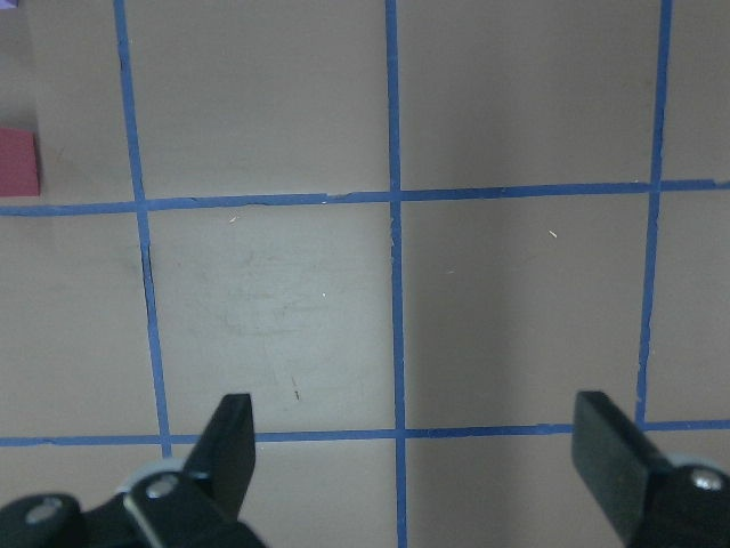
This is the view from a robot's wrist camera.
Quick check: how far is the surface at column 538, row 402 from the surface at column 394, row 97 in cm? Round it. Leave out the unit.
33

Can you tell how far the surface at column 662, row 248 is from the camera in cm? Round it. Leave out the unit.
50

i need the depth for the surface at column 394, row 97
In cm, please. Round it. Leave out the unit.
48

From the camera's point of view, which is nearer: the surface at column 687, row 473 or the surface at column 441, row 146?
surface at column 687, row 473

